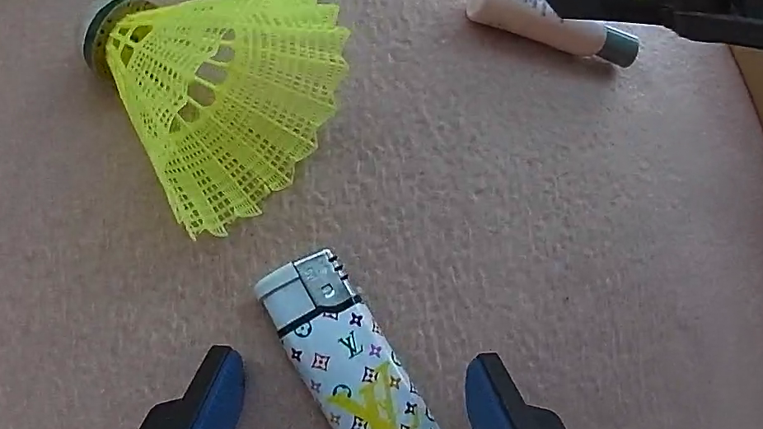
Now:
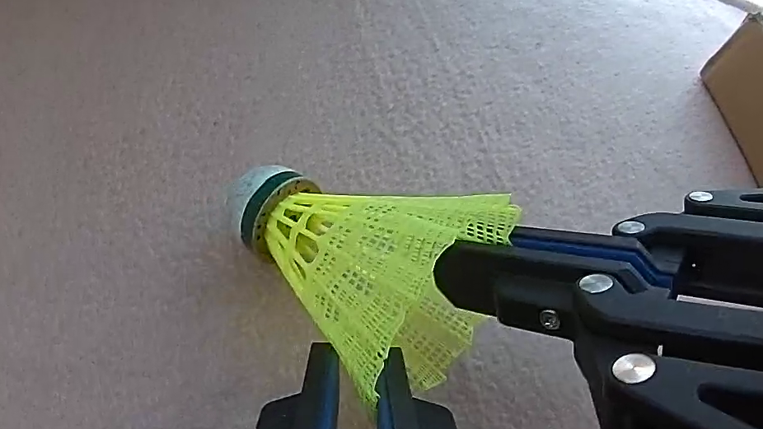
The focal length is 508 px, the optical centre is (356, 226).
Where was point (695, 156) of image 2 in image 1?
[677, 61]
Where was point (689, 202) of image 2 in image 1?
moved
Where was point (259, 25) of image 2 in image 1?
out of view
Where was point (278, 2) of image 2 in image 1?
out of view
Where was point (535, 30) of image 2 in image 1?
out of view
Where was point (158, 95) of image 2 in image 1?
out of view
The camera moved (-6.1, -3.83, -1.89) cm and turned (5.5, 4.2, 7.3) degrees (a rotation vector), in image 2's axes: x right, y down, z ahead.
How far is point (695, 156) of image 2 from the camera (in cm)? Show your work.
Same point in image 1: (677, 61)
Lens distortion: too large to triangulate
Depth ≈ 23.7 cm
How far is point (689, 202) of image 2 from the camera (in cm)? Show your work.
Same point in image 1: it moved, so can't triangulate
Depth ≈ 11.4 cm
